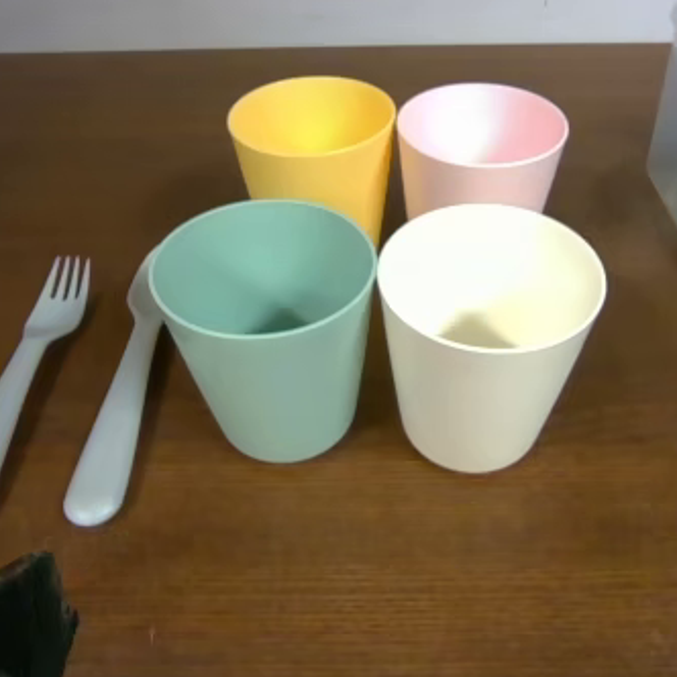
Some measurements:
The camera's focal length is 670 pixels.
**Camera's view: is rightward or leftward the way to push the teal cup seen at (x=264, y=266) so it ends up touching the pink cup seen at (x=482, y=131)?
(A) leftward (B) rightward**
B

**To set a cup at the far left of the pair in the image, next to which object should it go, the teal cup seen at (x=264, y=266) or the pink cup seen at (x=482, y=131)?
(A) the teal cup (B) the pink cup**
A

